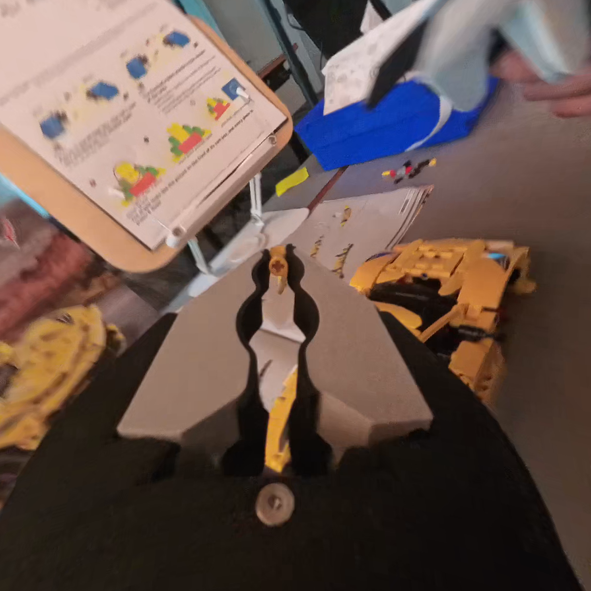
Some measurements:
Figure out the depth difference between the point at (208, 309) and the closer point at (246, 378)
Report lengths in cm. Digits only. 2.1
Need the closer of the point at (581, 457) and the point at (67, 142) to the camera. point at (581, 457)
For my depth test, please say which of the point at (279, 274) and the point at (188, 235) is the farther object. point at (188, 235)
